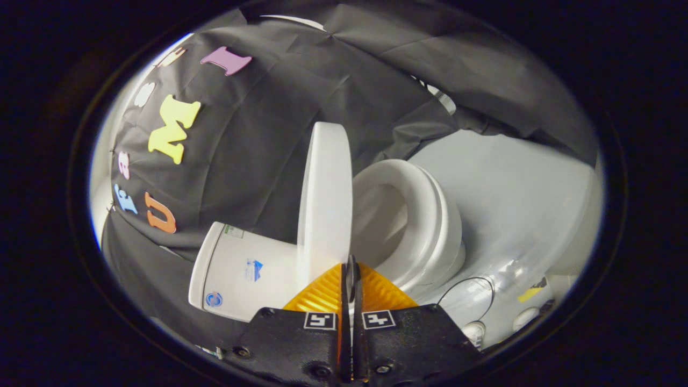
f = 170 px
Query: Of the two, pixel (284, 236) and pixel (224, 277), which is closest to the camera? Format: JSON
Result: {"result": "pixel (224, 277)"}
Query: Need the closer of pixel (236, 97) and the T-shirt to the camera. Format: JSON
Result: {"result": null}
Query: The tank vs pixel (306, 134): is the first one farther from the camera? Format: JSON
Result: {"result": false}
